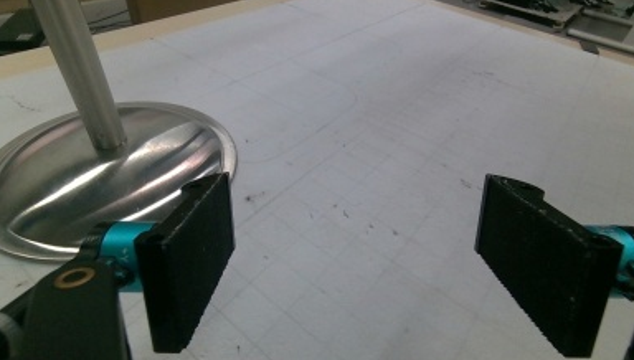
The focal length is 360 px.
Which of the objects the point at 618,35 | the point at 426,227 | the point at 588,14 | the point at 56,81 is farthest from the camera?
the point at 588,14

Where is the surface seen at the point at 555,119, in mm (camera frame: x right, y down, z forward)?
(222, -56, 328)

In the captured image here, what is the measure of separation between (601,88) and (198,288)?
48.2 centimetres

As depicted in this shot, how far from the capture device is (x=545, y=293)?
2.93 inches

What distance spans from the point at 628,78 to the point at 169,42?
20.77 inches

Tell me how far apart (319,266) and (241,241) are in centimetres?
4.4

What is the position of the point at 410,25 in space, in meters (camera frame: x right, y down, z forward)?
(0.127, -0.210, 0.483)

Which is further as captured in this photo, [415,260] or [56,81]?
[56,81]

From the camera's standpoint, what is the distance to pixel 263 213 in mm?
208

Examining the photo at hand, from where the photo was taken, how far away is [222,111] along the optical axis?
28.5cm

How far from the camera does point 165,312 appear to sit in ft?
0.235

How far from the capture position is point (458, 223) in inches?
8.55

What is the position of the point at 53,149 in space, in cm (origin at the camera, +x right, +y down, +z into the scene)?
(-15.8, -1.8, 21.4)

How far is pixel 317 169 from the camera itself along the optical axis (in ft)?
0.797

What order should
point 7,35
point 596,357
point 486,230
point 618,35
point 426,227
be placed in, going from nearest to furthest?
1. point 486,230
2. point 596,357
3. point 426,227
4. point 7,35
5. point 618,35

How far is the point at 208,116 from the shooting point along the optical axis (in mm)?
275

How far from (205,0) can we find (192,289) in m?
1.805

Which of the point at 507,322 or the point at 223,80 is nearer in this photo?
the point at 507,322

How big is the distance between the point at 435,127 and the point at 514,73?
17.5cm

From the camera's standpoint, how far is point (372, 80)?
1.148ft

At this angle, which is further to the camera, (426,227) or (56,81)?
(56,81)

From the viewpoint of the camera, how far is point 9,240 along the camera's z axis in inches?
6.82

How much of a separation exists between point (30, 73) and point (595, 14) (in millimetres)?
3450
